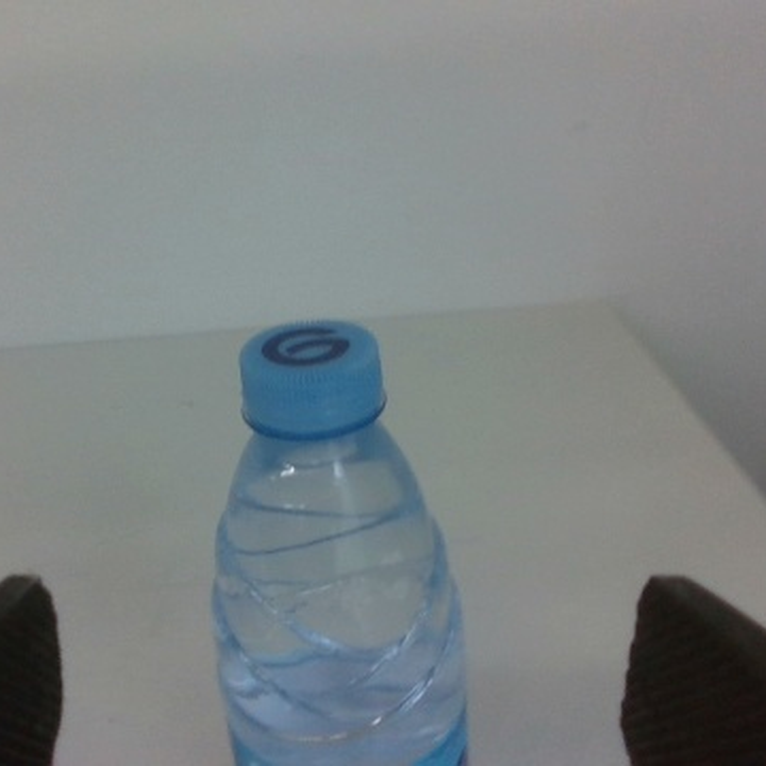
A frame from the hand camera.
Input: How big is the gap between the gripper tips and the bottle in centimetres? Answer in JSON.
Output: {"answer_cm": 10.4}
Input: Determine the axial distance between the fingertips and the blue cap. Use centimetres. Answer in JSON.
Output: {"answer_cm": 9.3}
Input: Measure the sideways offset of the blue cap from the jaws. Use centimetres. Answer in JSON. Positive means right.
Output: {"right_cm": -0.4}
